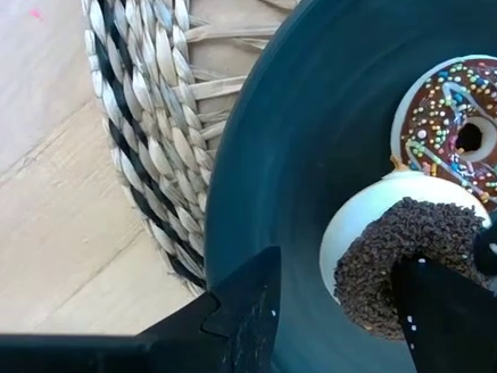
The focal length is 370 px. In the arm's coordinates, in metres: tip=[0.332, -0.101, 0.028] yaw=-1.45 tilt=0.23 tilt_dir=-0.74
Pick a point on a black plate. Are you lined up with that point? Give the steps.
Black plate: at (300, 159)
Going straight down, the gripper lands at: (326, 261)
Error right in the picture ≈ -0.006 m
Error up in the picture ≈ 0.029 m
Picture right, in the arm's axes = (cos(yaw), sin(yaw)) = (cos(-1.45), sin(-1.45)) = (0.121, -0.993)
Picture up, in the arm's axes = (-sin(yaw), cos(yaw)) = (0.993, 0.121)
Move = error right × picture right + error up × picture up = -0.006 × (0.121, -0.993) + 0.029 × (0.993, 0.121) = (0.028, 0.009) m
Goal = tip + move = (0.332, -0.101) + (0.028, 0.009) = (0.360, -0.092) m
Length of the move = √(0.028² + 0.009²) = 0.029 m
Lined up (within 0.02 m)? 0.029 ≥ 0.02, so no
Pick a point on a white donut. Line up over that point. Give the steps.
White donut: at (403, 256)
Going straight down, the gripper lands at: (326, 261)
Error right in the picture ≈ 0.013 m
Error up in the picture ≈ 0.008 m
Picture right, in the arm's axes = (cos(yaw), sin(yaw)) = (cos(-1.45), sin(-1.45)) = (0.121, -0.993)
Picture up, in the arm's axes = (-sin(yaw), cos(yaw)) = (0.993, 0.121)
Move = error right × picture right + error up × picture up = 0.013 × (0.121, -0.993) + 0.008 × (0.993, 0.121) = (0.010, -0.012) m
Goal = tip + move = (0.332, -0.101) + (0.010, -0.012) = (0.342, -0.113) m
Length of the move = √(0.010² + (-0.012)²) = 0.016 m
Lined up to begin with (within 0.02 m)? 0.016 < 0.02, so yes
